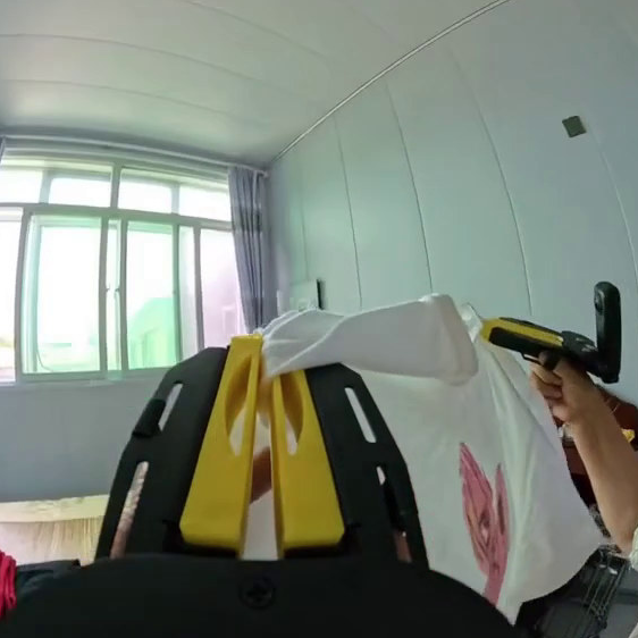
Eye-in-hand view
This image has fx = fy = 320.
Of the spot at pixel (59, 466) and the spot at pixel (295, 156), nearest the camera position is the spot at pixel (59, 466).
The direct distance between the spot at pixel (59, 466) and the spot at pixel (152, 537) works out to 2.95 m.
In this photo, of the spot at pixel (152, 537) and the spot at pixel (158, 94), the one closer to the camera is the spot at pixel (152, 537).
